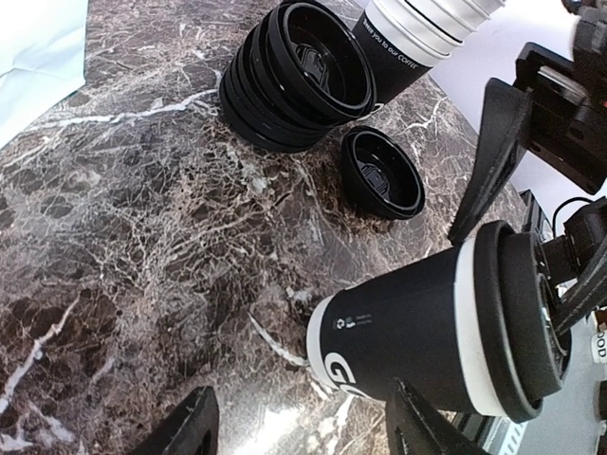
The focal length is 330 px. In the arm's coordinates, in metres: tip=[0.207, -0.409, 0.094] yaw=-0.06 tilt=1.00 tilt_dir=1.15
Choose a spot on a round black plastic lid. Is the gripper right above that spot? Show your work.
Round black plastic lid: pixel (382, 180)
Spot straight below the gripper: (229, 394)
Gap right in the picture ≈ 0.119 m
Gap up in the picture ≈ 0.169 m
Picture right, in the arm's axes = (cos(yaw), sin(yaw)) = (cos(-0.06), sin(-0.06)) = (0.998, -0.060)
Picture up, in the arm's axes = (-sin(yaw), cos(yaw)) = (0.060, 0.998)
Move = gap right · picture right + gap up · picture up = 0.119 · (0.998, -0.060) + 0.169 · (0.060, 0.998) = (0.129, 0.162) m
Goal = tip + move = (0.207, -0.409) + (0.129, 0.162) = (0.336, -0.247) m
Distance to move = √(0.129² + 0.162²) = 0.207 m
Lined up (within 0.02 m)? 0.207 ≥ 0.02, so no
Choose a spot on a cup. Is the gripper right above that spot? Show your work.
Cup: pixel (431, 324)
Spot straight below the gripper: (229, 394)
Gap right in the picture ≈ 0.046 m
Gap up in the picture ≈ 0.024 m
Picture right, in the arm's axes = (cos(yaw), sin(yaw)) = (cos(-0.06), sin(-0.06)) = (0.998, -0.060)
Picture up, in the arm's axes = (-sin(yaw), cos(yaw)) = (0.060, 0.998)
Move = gap right · picture right + gap up · picture up = 0.046 · (0.998, -0.060) + 0.024 · (0.060, 0.998) = (0.047, 0.021) m
Goal = tip + move = (0.207, -0.409) + (0.047, 0.021) = (0.254, -0.388) m
Distance to move = √(0.047² + 0.021²) = 0.051 m
Lined up (within 0.02 m)? 0.051 ≥ 0.02, so no
